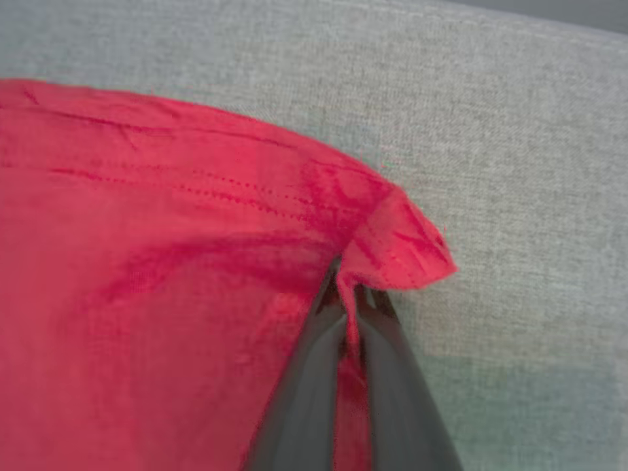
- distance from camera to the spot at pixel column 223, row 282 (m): 0.100
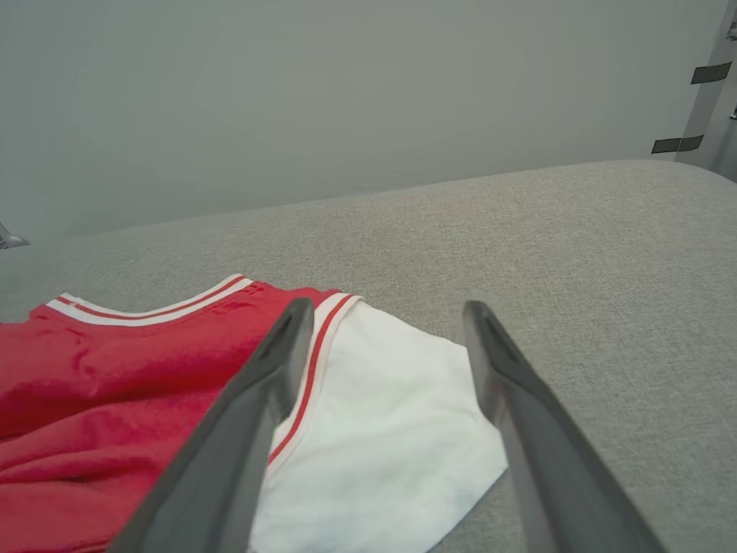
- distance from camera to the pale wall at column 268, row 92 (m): 0.515
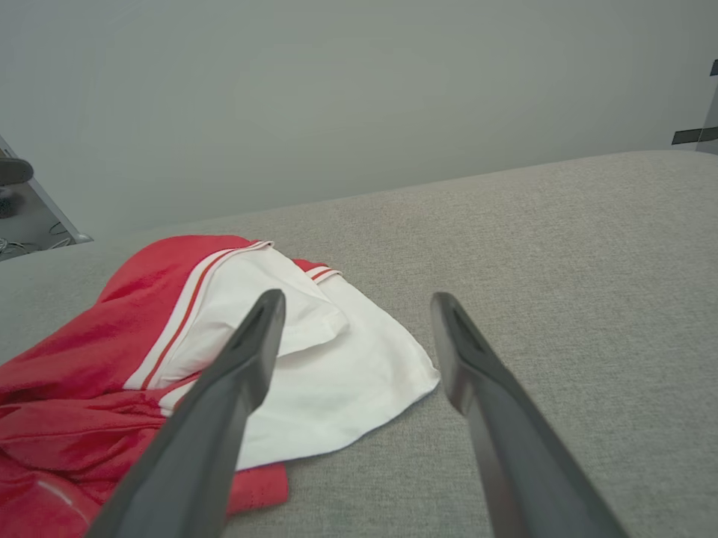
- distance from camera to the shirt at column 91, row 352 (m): 0.225
